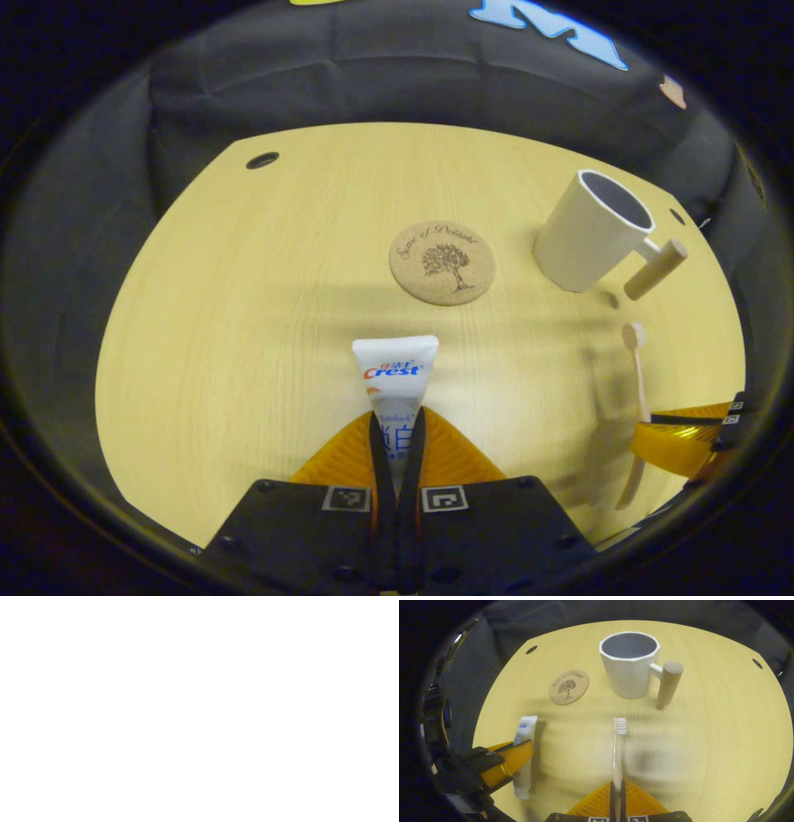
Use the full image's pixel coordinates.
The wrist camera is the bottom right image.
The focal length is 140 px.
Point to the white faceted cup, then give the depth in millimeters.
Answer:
(629, 666), 144 millimeters

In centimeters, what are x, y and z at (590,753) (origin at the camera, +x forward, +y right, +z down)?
(19.5, -1.1, 7.2)

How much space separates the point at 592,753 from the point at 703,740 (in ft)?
0.584

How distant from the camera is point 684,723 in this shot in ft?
0.591

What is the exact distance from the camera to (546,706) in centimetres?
26.1

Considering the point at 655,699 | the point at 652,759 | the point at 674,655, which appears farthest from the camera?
the point at 674,655

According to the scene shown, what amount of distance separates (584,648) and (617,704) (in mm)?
225

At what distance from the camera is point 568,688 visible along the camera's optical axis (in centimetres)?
26.4

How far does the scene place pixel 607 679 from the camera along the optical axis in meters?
0.255

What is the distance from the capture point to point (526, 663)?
381 millimetres

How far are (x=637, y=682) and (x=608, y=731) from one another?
93 mm

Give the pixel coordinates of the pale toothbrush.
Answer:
[618,742]

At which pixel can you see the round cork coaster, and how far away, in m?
(568,686), 0.265 m

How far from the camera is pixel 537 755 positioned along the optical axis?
216 millimetres

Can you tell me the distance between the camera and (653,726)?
190 millimetres

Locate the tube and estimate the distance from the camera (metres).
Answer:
(524, 738), 0.189 metres

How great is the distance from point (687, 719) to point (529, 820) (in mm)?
382

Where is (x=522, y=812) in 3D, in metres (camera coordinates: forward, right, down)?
(0.171, -0.174, 0.228)

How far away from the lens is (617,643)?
0.592 feet

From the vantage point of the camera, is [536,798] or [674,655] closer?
[536,798]

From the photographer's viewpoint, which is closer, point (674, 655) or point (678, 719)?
point (678, 719)
